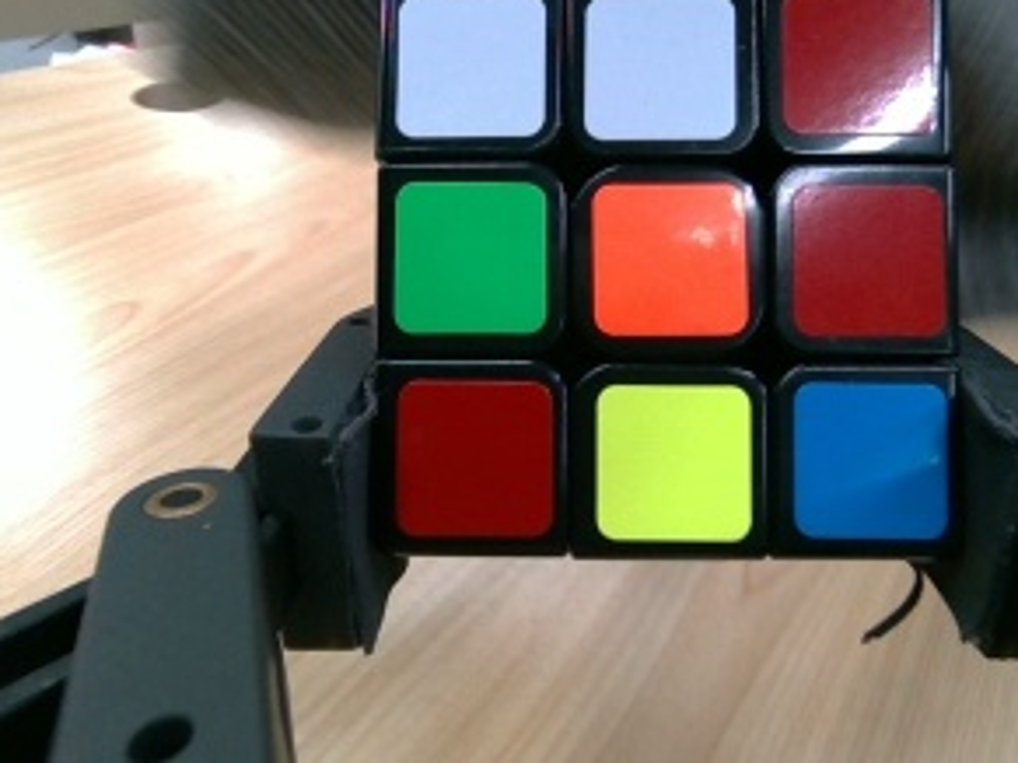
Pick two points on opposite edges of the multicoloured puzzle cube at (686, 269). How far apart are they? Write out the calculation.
Physical size ≈ 6.3 cm
Edge pixels: (379, 269), (953, 269)
Size in the image = 953 - 379 = 574 px
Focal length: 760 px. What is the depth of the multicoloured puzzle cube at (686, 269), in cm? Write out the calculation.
Distance = focal length · physical size / size in the image = 760 · 6.3 / 574 = 8.3 cm
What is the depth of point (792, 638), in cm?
18.7
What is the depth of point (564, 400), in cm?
8.4
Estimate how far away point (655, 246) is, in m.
0.083
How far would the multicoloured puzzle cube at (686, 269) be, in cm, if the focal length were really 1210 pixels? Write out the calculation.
Distance = focal length · physical size / size in the image = 1210 · 6.3 / 574 = 13.3 cm
